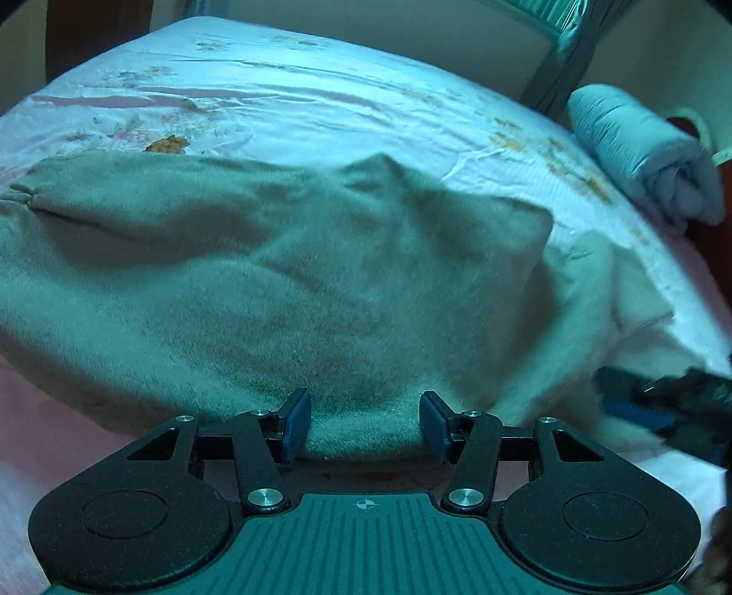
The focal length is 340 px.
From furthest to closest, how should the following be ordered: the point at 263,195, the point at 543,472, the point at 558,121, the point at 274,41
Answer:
the point at 558,121 > the point at 274,41 > the point at 263,195 > the point at 543,472

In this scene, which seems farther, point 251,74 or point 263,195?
point 251,74

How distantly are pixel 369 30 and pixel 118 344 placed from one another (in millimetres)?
1640

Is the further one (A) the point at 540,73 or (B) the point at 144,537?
(A) the point at 540,73

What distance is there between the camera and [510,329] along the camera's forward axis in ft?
0.753

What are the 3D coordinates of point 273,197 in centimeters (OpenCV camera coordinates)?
(-6.8, -8.8, 23.7)

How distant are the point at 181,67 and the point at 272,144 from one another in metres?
0.368

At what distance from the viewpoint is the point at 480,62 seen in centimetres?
125.1

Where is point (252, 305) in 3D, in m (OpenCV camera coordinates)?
(-0.062, -0.006, 0.183)

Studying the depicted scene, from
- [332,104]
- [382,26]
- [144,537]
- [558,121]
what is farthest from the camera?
[558,121]

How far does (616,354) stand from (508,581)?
33.2 centimetres

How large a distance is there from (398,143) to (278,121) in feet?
0.493

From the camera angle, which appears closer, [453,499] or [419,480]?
[453,499]

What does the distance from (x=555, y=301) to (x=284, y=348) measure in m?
0.228

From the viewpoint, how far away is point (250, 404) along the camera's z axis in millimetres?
151

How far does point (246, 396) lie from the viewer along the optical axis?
0.154m

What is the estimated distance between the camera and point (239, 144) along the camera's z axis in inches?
12.09

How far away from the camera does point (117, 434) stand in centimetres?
12.4

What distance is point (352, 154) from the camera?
1.120 feet

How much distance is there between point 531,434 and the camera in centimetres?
9.1

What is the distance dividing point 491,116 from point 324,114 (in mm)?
500

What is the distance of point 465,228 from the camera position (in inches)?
9.51

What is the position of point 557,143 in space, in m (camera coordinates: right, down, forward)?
(0.566, -0.512, 0.799)
